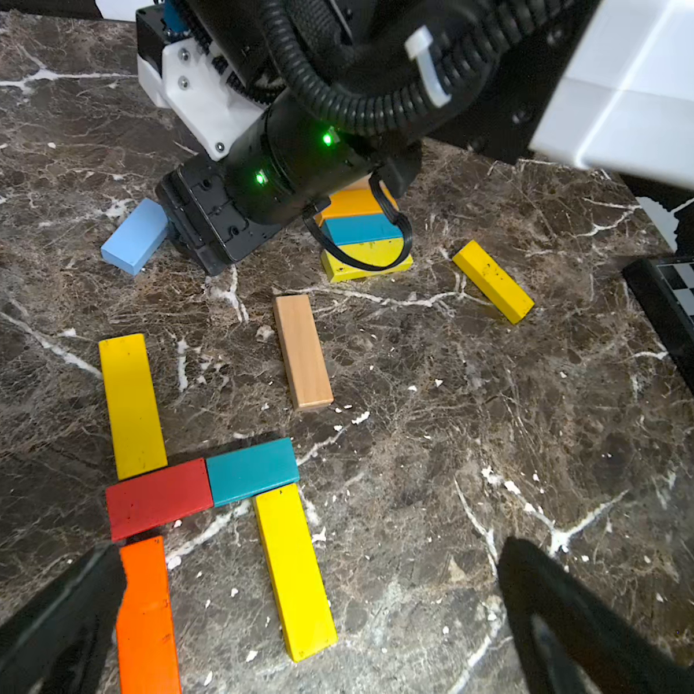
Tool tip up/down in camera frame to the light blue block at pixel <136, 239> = Up
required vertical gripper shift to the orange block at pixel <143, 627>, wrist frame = Down by 0.14 m
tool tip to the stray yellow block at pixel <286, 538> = 0.17 m
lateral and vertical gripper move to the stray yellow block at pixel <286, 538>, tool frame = Left by 0.01 m, down by 0.14 m
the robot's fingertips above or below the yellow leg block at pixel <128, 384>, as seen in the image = Below
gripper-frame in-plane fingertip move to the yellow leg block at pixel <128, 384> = Left by 0.12 m, down by 0.06 m
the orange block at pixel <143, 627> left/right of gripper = Left
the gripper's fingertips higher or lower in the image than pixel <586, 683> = Higher
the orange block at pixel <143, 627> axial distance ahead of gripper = 0.06 m
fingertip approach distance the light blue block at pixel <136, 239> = 0.25 m
